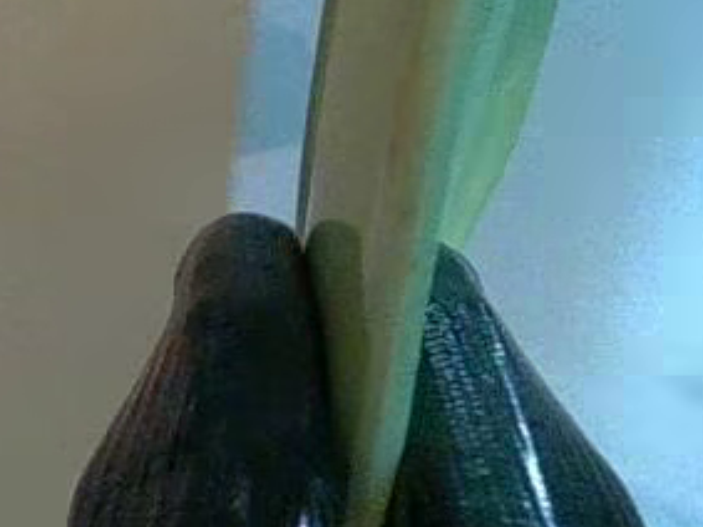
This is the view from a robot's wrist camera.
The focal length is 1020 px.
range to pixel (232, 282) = 0.074 m.
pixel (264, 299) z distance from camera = 0.072 m.
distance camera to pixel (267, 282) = 0.074 m.
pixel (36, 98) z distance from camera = 0.257 m.
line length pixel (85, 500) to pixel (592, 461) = 0.032 m.
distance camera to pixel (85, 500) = 0.064 m.
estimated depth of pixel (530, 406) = 0.066 m.
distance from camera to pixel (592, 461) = 0.066 m.
